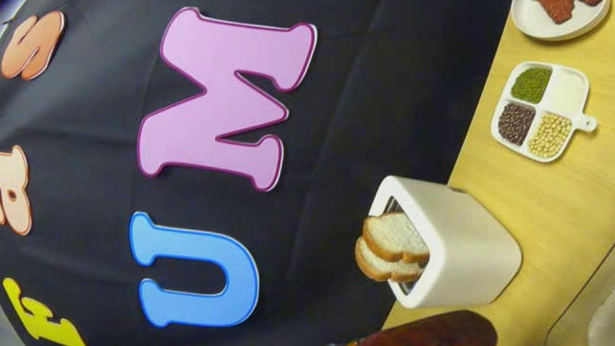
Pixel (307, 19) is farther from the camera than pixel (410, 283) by 159 mm.
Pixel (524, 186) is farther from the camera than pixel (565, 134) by 72 mm.
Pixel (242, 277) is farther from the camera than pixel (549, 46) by 300 mm.
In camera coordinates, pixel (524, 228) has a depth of 336 mm.
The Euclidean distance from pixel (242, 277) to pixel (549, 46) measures 758 mm.
